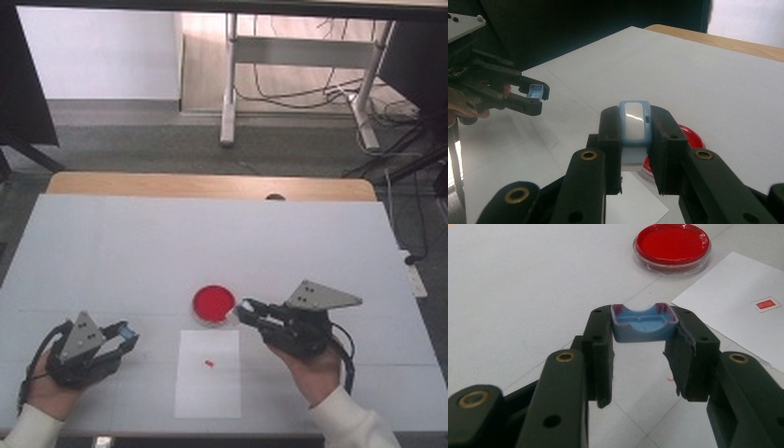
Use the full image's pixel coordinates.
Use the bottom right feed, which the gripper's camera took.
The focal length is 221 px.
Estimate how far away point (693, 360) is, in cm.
6.6
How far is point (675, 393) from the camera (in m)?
0.147
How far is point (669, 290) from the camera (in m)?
0.206
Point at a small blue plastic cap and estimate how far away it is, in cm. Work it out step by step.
Pixel: (643, 321)
Edge pixels: (613, 323), (678, 322)
Size in the image = sqrt((678 - 613)^2 + (323 - 322)^2) = 65 px
Real size ≈ 2.3 cm
Distance from the camera = focal length * real size / size in the image = 221 * 2.3 / 65 = 7.8 cm
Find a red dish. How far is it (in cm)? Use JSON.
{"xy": [672, 245], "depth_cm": 22.6}
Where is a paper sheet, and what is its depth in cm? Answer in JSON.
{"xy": [775, 325], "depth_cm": 17.5}
